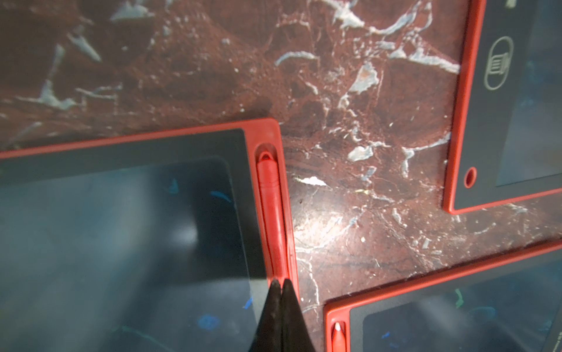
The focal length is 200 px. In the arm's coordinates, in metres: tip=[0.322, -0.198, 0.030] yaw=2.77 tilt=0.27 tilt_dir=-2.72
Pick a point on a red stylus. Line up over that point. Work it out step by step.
Red stylus: at (270, 207)
Where the gripper would land: (277, 275)
Error right in the image ~ -0.002 m
Error up in the image ~ 0.037 m
Image right, in the arm's axes = (cos(yaw), sin(yaw)) = (cos(2.77), sin(2.77)) = (-0.932, 0.363)
Image up, in the arm's axes = (-sin(yaw), cos(yaw)) = (-0.363, -0.932)
Move = error right * image right + error up * image up = -0.002 * (-0.932, 0.363) + 0.037 * (-0.363, -0.932) = (-0.012, -0.035) m
Goal = tip + move = (0.322, -0.198) + (-0.012, -0.035) = (0.310, -0.233) m
Distance to move = sqrt((-0.012)**2 + (-0.035)**2) = 0.037 m
Lined up before moving (within 0.02 m)? 0.037 >= 0.02, so no
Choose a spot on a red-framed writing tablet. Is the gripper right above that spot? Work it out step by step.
Red-framed writing tablet: at (122, 228)
Where the gripper would land: (277, 275)
Error right in the image ~ -0.068 m
Error up in the image ~ 0.031 m
Image right, in the arm's axes = (cos(yaw), sin(yaw)) = (cos(2.77), sin(2.77)) = (-0.932, 0.363)
Image up, in the arm's axes = (-sin(yaw), cos(yaw)) = (-0.363, -0.932)
Move = error right * image right + error up * image up = -0.068 * (-0.932, 0.363) + 0.031 * (-0.363, -0.932) = (0.052, -0.054) m
Goal = tip + move = (0.322, -0.198) + (0.052, -0.054) = (0.374, -0.252) m
Distance to move = sqrt(0.052**2 + (-0.054)**2) = 0.075 m
Lined up (within 0.02 m)? 0.075 >= 0.02, so no
